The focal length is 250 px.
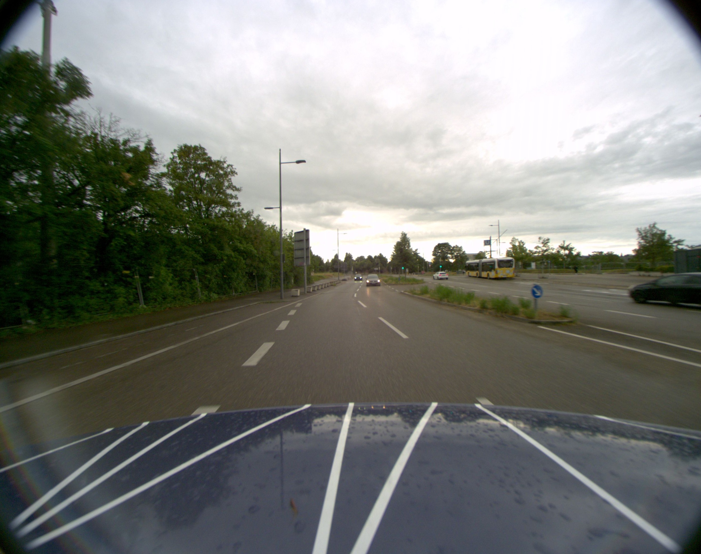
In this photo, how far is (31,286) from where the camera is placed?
278 inches

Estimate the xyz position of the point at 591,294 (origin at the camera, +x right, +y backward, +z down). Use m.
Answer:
(16.87, -17.33, 1.05)

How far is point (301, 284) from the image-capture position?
32.6 meters

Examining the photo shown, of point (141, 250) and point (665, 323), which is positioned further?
point (141, 250)

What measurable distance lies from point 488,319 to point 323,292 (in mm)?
17600

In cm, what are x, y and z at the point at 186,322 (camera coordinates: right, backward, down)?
(-593, -882, 153)

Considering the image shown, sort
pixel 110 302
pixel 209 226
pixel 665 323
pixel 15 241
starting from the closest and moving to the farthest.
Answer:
pixel 15 241 → pixel 665 323 → pixel 110 302 → pixel 209 226

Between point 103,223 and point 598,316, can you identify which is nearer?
point 598,316

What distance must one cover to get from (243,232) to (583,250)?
63.1 metres

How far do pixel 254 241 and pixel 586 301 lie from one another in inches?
837

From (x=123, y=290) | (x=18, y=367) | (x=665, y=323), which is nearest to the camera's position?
(x=18, y=367)

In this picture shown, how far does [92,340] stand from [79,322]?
2658 mm

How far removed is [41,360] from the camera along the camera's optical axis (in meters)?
5.00

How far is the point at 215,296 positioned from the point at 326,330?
10209 mm

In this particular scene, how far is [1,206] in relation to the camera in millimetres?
5612

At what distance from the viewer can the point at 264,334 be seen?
7304 mm

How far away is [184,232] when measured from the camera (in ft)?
46.8

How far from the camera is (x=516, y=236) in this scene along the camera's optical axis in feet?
133

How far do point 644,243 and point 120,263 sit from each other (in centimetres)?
4696

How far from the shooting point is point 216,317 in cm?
1026

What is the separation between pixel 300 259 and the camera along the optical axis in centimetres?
2194

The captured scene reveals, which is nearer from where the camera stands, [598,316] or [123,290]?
[598,316]

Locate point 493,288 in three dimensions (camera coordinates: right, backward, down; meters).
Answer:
(13.41, -23.33, 0.85)
